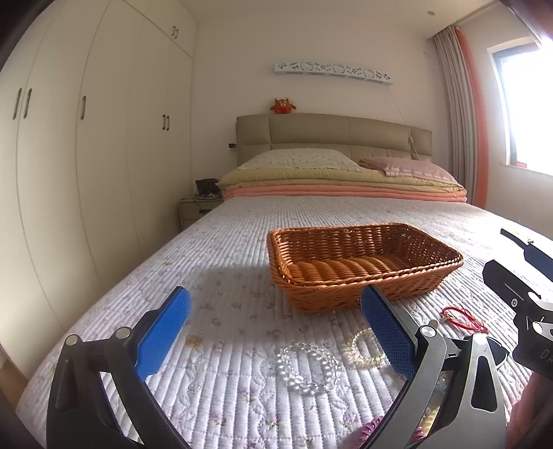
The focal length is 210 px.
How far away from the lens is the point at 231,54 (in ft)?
5.09

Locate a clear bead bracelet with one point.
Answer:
(307, 366)

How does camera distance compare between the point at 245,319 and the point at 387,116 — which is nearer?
the point at 245,319

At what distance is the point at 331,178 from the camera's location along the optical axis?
3.806ft

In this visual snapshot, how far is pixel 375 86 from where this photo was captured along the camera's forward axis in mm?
1570

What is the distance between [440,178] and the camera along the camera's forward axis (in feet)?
3.74

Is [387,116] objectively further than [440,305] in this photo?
Yes

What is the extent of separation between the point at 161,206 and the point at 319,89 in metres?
1.70

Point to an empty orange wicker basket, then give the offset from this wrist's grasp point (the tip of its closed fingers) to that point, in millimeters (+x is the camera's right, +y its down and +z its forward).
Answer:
(362,263), offset (143, 22, 198)

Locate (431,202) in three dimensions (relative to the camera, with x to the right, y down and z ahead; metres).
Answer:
(0.981, -0.166, 1.081)

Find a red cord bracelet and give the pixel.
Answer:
(463, 317)

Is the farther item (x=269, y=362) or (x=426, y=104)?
(x=426, y=104)

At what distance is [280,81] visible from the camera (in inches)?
64.24

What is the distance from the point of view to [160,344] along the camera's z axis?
0.240 feet

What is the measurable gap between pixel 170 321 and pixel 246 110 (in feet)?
6.61

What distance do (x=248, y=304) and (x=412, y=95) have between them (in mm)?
2434

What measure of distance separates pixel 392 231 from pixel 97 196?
1.22 metres

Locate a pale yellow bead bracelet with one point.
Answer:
(362, 349)

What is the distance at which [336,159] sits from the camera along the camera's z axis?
1.18 meters

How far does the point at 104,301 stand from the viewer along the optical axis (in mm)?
241

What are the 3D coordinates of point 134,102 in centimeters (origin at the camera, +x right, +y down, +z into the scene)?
(-89.7, -79.8, 94.0)
